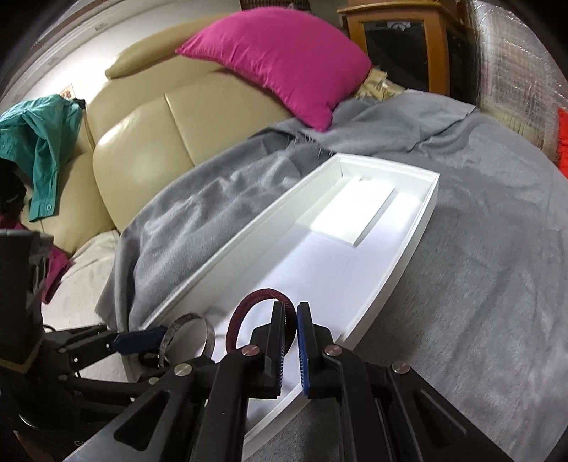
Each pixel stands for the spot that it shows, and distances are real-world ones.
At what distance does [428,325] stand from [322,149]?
0.30 m

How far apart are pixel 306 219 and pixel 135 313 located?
9.88 inches

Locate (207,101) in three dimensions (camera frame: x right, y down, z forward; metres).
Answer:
(-0.164, -0.306, 0.351)

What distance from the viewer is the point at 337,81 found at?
0.35 m

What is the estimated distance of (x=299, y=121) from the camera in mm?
369

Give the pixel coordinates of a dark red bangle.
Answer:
[245, 309]

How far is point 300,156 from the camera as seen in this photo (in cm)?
33.3

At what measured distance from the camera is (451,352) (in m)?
0.12

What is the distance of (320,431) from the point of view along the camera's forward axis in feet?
0.35

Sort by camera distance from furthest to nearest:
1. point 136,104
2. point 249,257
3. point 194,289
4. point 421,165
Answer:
point 136,104
point 421,165
point 249,257
point 194,289

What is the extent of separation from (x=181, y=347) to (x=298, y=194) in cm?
19.8

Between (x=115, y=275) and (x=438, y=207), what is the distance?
0.47m

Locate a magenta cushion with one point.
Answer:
(280, 57)

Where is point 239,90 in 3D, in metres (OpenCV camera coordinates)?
(-0.101, -0.339, 0.364)

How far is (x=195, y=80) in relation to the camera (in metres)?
0.36

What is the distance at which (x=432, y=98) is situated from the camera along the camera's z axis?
329mm

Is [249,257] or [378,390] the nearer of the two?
[378,390]

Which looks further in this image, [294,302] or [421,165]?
[421,165]

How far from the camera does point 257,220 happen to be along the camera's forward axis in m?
0.21

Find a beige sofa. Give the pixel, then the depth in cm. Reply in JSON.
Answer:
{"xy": [149, 142], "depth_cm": 33.4}
